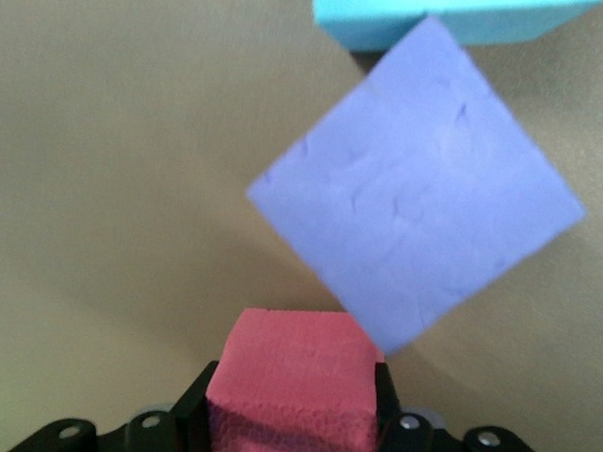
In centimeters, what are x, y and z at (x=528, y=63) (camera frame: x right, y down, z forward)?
(7.7, -5.5, 14.1)

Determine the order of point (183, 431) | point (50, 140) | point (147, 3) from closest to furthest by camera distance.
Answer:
1. point (183, 431)
2. point (147, 3)
3. point (50, 140)

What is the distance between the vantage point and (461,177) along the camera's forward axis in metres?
0.099

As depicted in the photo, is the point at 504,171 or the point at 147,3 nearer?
the point at 504,171

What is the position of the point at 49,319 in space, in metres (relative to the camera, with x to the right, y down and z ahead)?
(-0.127, 0.047, 0.220)

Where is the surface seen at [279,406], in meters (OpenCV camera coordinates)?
(-0.006, 0.054, 0.126)

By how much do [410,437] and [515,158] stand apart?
0.073 meters

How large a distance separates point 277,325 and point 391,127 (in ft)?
0.315

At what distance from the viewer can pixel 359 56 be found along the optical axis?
154 millimetres

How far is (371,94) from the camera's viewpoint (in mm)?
100

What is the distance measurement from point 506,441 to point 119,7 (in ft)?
0.642

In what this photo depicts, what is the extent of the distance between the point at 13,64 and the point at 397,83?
0.569 ft

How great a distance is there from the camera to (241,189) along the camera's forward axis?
177 millimetres

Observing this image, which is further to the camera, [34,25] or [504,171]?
[34,25]

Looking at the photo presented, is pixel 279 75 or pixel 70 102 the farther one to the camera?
pixel 70 102

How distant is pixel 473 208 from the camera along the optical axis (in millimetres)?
100

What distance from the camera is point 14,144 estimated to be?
0.198 m

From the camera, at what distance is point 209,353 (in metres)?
0.202

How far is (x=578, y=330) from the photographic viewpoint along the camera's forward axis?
15.8 centimetres

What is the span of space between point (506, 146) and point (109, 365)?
0.208 m

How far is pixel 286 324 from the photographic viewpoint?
0.551 ft

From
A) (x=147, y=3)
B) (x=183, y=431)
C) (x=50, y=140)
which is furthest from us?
(x=50, y=140)

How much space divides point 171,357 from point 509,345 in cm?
15.3
